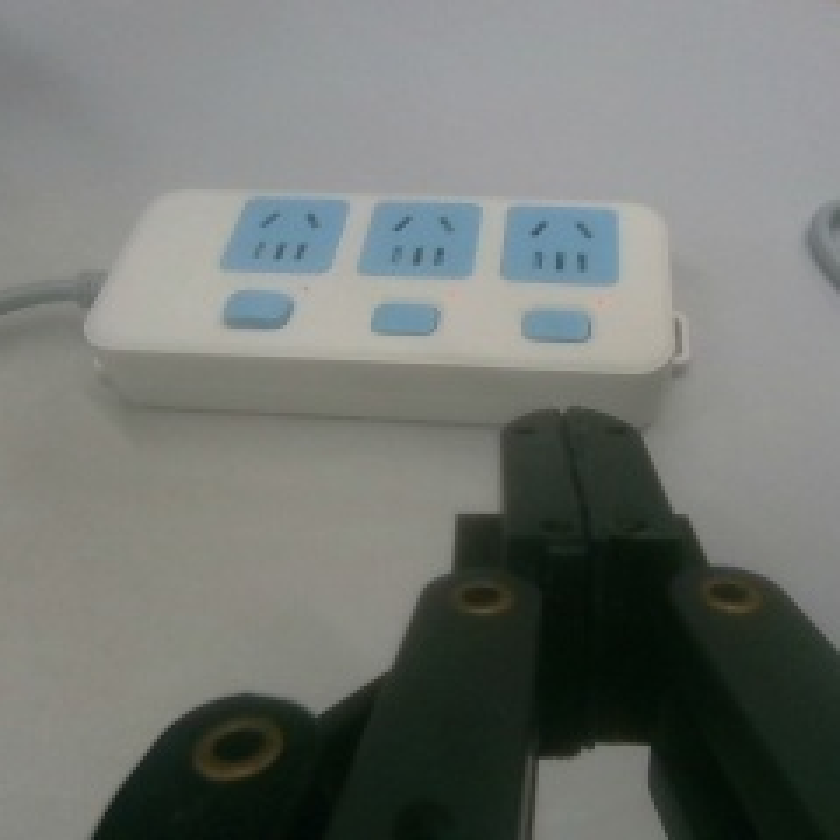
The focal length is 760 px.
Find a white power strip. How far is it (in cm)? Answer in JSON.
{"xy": [467, 309], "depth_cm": 21.4}
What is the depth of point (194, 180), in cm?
29.5
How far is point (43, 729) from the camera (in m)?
0.18
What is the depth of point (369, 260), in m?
0.23
